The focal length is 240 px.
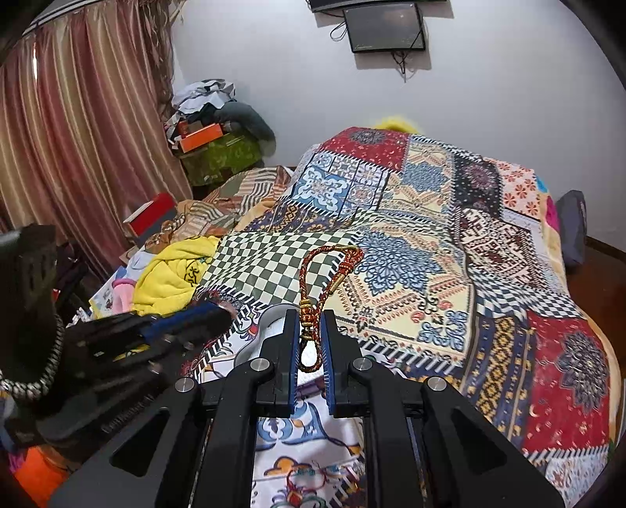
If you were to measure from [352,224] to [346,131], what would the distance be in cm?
41.2

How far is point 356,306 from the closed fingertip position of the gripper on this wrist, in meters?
0.14

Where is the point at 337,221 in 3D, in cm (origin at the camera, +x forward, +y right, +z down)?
(51.7, 7.0, -7.9)

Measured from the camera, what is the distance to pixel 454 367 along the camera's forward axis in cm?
18.2

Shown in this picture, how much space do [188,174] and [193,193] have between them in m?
0.18

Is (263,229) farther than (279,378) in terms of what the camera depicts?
Yes

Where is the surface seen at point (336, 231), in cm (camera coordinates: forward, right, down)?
(35.4, 4.6, -3.9)

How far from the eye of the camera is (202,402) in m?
0.06

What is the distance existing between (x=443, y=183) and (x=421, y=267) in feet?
1.22

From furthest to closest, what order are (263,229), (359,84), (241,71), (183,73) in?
(183,73) → (241,71) → (359,84) → (263,229)

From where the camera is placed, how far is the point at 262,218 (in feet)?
1.81

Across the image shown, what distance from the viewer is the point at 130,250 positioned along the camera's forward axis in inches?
43.86

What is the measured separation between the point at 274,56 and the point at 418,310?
164.4 centimetres

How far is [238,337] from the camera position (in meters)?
0.27

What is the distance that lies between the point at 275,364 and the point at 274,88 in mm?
1706

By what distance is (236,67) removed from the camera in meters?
1.27

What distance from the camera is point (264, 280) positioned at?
1.037ft

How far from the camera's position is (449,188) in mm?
497

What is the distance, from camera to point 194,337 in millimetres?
128

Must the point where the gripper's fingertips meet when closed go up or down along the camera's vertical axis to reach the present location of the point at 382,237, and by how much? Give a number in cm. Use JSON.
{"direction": "up", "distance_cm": 6.7}

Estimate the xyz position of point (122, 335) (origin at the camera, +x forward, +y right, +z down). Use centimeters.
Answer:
(12.1, -12.2, 5.2)

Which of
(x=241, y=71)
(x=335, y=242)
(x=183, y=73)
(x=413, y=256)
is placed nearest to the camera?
(x=413, y=256)

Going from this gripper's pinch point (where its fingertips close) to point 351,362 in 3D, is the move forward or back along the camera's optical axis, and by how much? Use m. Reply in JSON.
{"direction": "back", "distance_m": 0.051}

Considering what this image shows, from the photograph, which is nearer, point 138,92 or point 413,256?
point 413,256

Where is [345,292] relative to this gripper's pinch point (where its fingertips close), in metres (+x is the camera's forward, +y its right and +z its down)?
(0.144, 0.045, 0.003)

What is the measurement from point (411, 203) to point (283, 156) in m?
1.41

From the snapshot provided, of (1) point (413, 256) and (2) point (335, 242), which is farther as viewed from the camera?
(2) point (335, 242)
